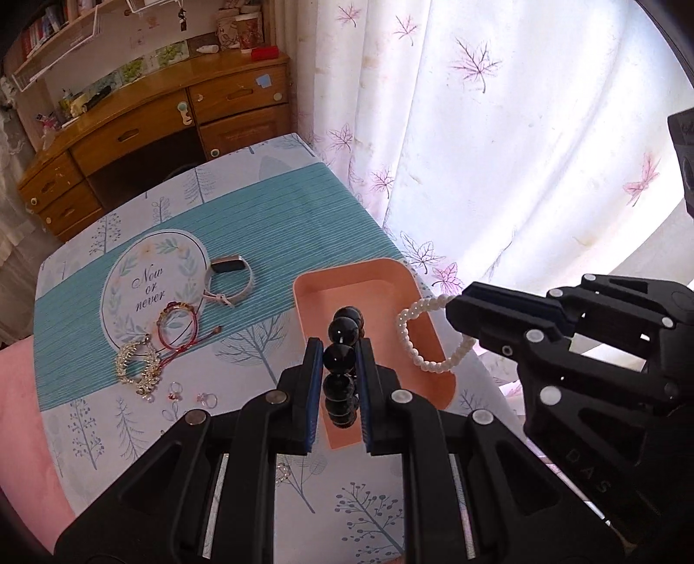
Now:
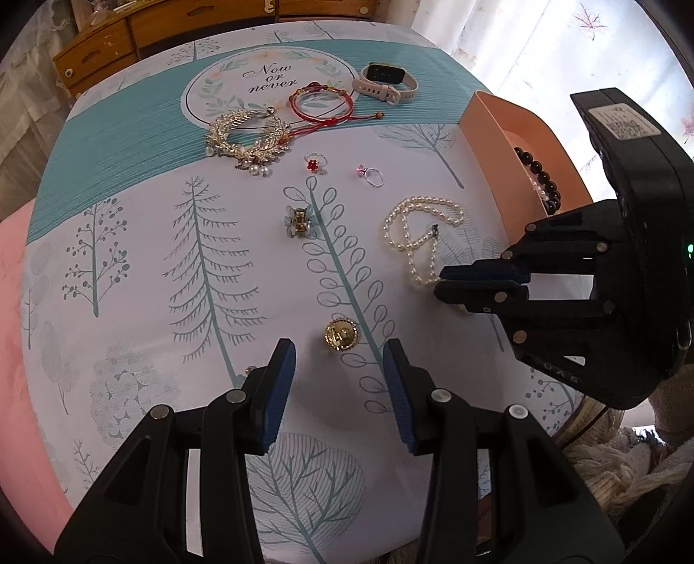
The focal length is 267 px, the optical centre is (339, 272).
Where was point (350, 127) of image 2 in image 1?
[196, 349]
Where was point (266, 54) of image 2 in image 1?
[148, 247]
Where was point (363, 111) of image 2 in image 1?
[206, 325]
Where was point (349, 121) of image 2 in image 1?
[194, 344]
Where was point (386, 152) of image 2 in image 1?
[219, 372]
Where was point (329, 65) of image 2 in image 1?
[189, 259]
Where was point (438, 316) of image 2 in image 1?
hidden
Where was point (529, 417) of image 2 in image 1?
on the gripper
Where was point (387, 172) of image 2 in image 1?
[219, 392]
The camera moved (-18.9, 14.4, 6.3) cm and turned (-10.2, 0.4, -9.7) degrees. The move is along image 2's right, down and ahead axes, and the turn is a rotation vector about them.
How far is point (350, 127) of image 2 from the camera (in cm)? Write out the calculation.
Same point in image 1: (196, 349)
Lens distortion: too large to triangulate
Depth by eye ≈ 21.7 cm
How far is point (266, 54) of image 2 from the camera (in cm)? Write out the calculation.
Same point in image 1: (148, 247)
Lens distortion: too large to triangulate
Depth by eye ≈ 25.7 cm
